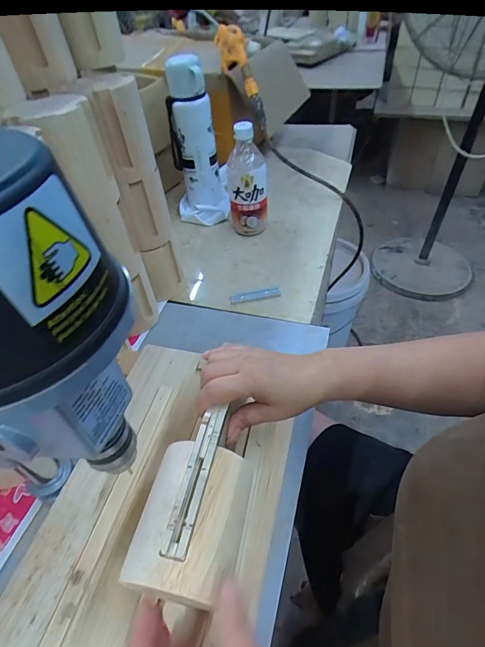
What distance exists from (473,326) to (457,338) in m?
1.27

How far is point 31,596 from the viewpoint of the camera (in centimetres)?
30.3

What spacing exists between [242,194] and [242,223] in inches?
2.26

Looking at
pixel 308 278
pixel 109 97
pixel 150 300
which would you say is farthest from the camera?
pixel 308 278

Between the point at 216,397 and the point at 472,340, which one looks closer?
the point at 216,397

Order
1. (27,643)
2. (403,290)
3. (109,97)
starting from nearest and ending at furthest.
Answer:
1. (27,643)
2. (109,97)
3. (403,290)

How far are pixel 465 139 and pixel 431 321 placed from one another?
666mm

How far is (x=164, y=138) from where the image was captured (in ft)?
2.67

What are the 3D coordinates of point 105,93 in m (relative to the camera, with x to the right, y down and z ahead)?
(-0.143, -0.240, 0.379)

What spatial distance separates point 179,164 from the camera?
70.0 centimetres

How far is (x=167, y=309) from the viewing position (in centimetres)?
57.4

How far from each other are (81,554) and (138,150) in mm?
424

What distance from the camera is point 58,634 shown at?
0.917ft

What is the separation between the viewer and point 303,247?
2.153 feet

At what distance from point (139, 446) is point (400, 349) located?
284 mm

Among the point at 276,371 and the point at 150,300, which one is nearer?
the point at 276,371

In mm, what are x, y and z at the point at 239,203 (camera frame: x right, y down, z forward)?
(-6, -209, 633)

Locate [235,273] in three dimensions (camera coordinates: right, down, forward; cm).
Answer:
(-1.2, -8.4, 61.3)

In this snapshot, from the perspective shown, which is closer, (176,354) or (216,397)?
(216,397)

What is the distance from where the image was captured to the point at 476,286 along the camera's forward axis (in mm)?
1543

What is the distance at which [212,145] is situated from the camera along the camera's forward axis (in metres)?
0.67

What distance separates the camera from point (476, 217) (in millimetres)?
1939

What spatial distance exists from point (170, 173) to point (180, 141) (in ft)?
0.75
